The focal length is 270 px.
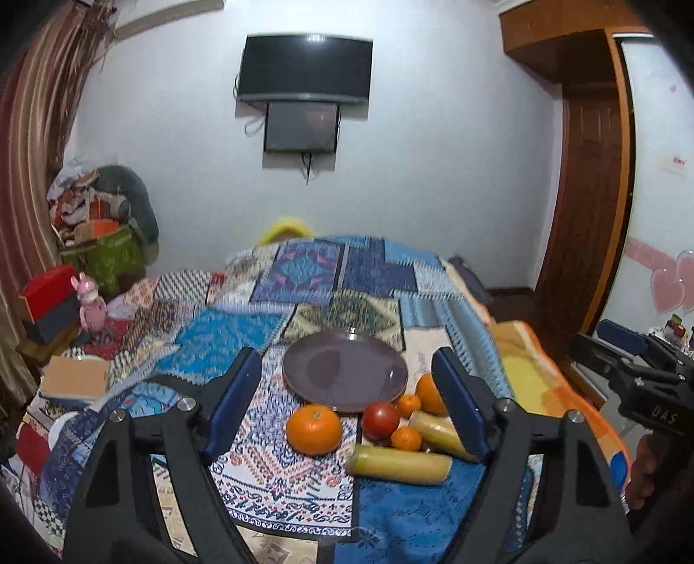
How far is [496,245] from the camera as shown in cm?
186.6

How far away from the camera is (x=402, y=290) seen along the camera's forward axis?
67.6cm

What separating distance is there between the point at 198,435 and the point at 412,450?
26.3 centimetres

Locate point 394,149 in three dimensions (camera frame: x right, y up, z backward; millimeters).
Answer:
(281, 779, -1452)

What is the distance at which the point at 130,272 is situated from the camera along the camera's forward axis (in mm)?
1185

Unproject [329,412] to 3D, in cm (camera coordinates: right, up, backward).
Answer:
(-2.1, -15.2, -27.8)

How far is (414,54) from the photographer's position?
1.193 metres

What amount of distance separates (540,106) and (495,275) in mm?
1560

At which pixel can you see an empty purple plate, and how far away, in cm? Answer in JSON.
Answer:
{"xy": [345, 374], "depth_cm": 40.2}

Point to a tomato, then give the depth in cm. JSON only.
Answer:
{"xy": [381, 414], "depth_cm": 28.1}

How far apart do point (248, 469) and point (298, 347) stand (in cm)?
23.6

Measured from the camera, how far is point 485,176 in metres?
1.612

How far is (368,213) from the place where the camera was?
159.1 centimetres

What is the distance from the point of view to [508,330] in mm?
466

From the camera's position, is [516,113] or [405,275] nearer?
[405,275]

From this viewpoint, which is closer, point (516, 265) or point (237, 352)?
point (237, 352)

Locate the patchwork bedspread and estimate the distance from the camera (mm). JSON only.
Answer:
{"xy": [313, 277], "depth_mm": 690}

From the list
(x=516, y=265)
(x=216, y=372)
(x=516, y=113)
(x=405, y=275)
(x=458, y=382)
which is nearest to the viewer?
(x=458, y=382)

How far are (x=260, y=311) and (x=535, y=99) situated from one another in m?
2.459

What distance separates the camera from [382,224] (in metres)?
1.636
